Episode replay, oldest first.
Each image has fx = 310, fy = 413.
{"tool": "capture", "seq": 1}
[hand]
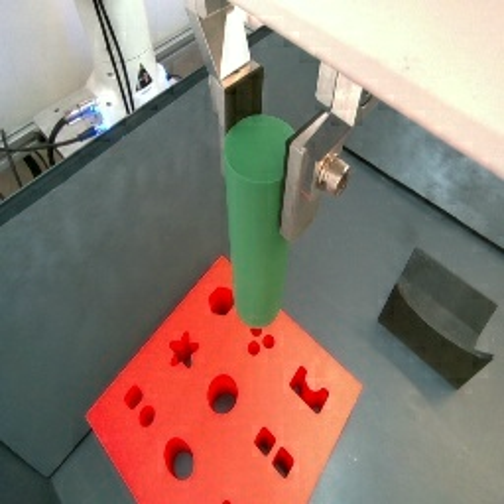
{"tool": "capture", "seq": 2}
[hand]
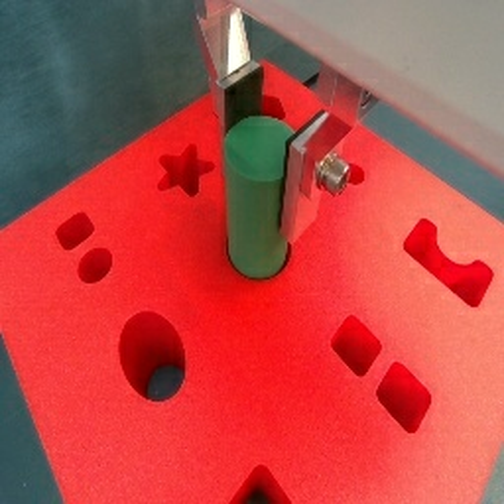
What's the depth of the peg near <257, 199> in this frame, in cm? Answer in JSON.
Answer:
{"value_cm": 12.6}
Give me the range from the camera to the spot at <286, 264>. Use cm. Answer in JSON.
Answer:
{"value_cm": 16.4}
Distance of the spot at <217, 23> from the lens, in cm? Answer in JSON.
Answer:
{"value_cm": 11.6}
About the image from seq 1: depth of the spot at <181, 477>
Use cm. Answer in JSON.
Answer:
{"value_cm": 36.0}
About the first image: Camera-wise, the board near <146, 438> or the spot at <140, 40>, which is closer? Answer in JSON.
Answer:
{"value": "board near <146, 438>"}
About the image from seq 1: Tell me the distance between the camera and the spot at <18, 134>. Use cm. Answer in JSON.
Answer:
{"value_cm": 71.1}
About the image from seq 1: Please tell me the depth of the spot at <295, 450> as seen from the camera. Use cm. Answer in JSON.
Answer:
{"value_cm": 33.2}
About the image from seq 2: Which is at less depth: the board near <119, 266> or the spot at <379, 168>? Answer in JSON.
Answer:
{"value": "board near <119, 266>"}
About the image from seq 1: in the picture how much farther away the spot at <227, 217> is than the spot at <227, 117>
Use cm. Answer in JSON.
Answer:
{"value_cm": 34.3}
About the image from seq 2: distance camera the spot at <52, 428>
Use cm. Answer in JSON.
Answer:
{"value_cm": 12.6}
